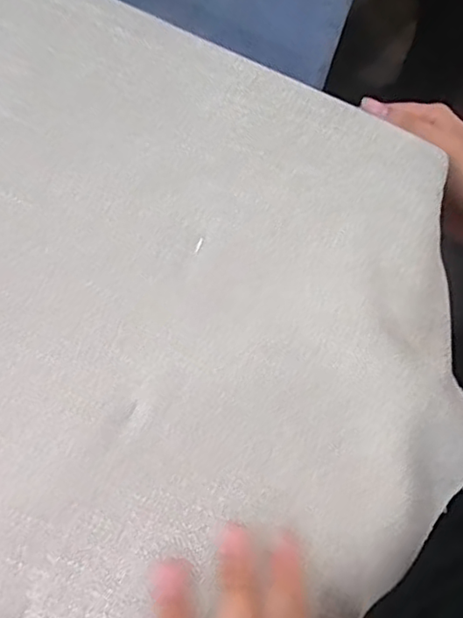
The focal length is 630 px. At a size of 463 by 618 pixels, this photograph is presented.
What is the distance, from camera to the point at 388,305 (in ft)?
1.183

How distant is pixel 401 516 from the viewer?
340 mm

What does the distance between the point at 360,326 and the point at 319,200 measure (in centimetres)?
8.0

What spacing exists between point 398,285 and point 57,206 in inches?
7.87

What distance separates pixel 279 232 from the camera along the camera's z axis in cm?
36.9

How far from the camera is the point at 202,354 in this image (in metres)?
0.352

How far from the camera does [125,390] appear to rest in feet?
1.133

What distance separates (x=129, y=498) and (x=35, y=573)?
56 millimetres

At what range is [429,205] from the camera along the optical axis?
0.388m

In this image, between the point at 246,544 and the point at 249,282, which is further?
the point at 249,282

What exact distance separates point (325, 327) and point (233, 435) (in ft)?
0.253

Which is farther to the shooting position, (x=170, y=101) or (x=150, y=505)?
(x=170, y=101)

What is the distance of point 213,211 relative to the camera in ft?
1.211

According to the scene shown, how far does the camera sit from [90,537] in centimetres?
33.3

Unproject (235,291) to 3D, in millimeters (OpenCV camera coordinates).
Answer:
(2, -10, 361)

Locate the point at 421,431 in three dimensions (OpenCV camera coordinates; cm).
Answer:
(10.3, 6.6, 34.1)

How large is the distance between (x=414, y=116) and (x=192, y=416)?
0.853 feet

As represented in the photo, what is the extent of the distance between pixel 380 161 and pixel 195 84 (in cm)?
12.4

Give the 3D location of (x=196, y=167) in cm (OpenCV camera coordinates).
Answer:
(-2.1, -8.4, 37.3)

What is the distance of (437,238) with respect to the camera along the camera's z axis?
39.0cm

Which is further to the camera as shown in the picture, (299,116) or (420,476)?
(299,116)
